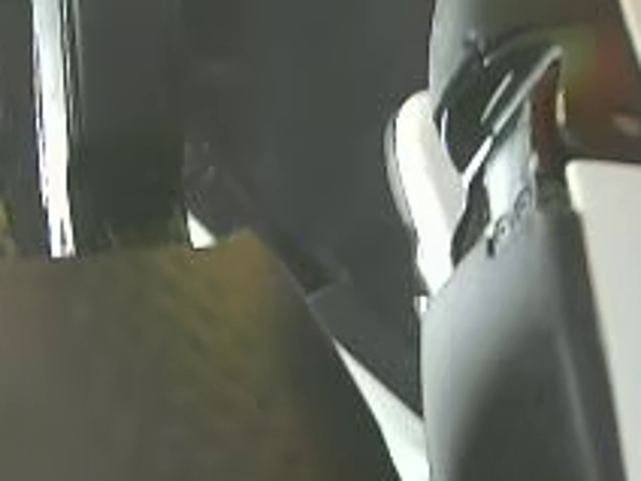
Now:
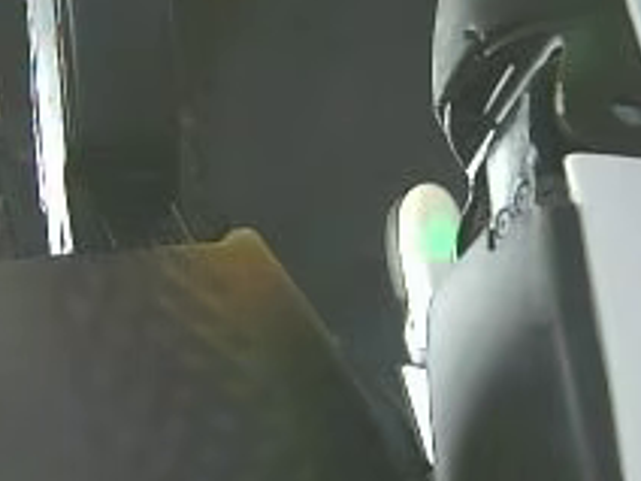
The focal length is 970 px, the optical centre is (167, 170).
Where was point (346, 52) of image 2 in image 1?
out of view
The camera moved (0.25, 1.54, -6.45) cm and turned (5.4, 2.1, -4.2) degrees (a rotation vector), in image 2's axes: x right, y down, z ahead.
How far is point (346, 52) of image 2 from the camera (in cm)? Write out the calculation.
Same point in image 1: out of view, so can't triangulate
Depth ≈ 78.2 cm
